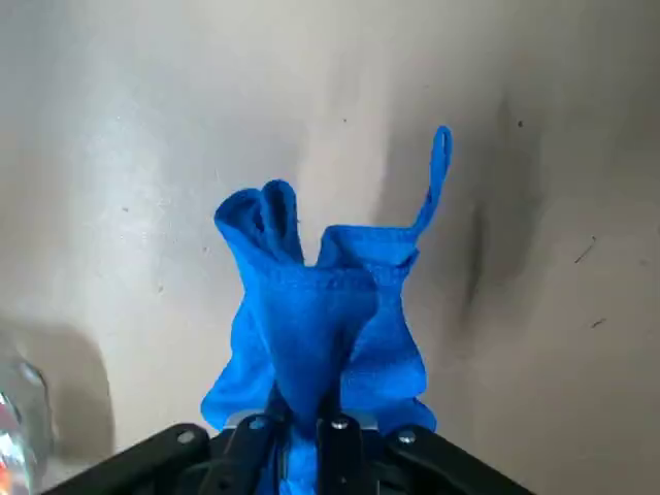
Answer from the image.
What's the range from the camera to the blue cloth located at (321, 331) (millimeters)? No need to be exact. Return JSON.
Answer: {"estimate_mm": 126}
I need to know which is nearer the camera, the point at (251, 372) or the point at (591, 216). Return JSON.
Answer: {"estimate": "point at (251, 372)"}
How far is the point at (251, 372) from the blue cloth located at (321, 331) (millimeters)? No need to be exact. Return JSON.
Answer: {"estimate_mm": 30}
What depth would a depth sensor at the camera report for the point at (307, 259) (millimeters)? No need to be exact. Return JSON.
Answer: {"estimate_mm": 278}
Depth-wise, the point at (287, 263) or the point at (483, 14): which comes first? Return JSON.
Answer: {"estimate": "point at (287, 263)"}
